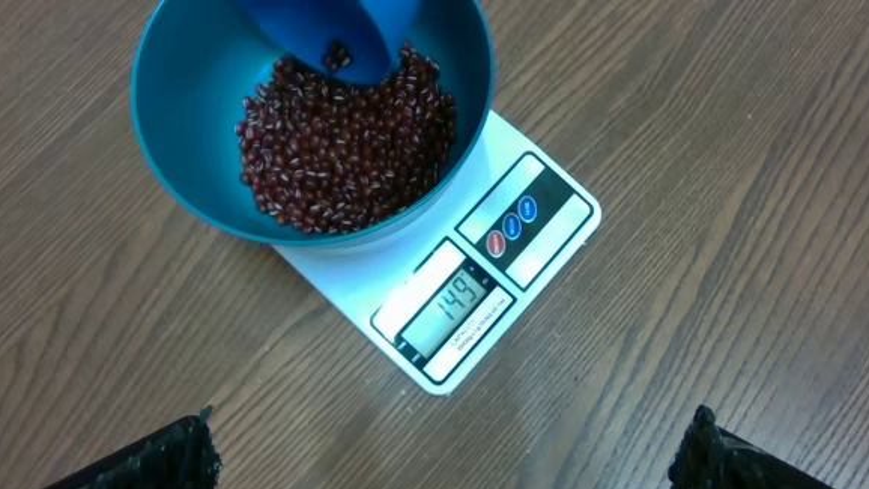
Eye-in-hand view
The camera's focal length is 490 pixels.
the bowl at column 206, row 54 distance along gripper axis ... 21.2 cm
the bowl at column 206, row 54 left-right offset relative to the gripper ... left by 13.2 cm
gap fingertips the scale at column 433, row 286 ... 19.0 cm
